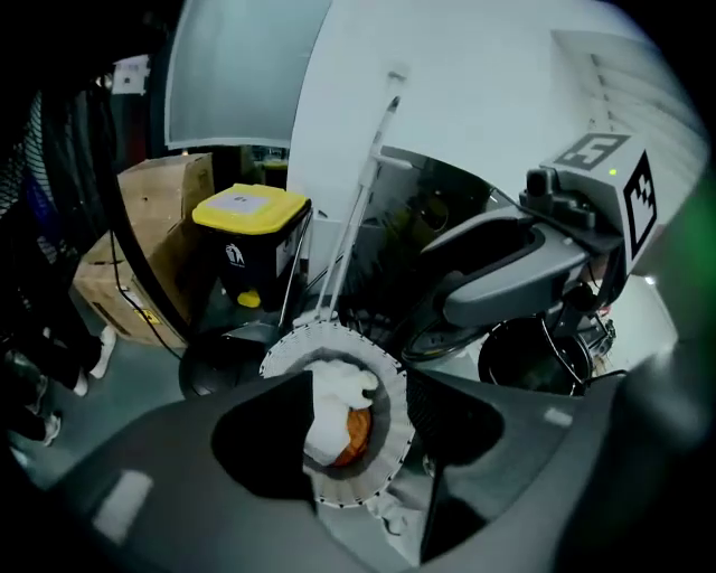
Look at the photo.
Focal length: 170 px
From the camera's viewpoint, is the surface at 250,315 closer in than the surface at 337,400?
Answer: No
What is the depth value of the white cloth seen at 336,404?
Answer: 40.5 cm
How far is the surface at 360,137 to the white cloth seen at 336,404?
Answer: 103.3 cm
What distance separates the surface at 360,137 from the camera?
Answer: 61.3 cm
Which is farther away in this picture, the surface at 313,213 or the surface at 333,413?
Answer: The surface at 313,213
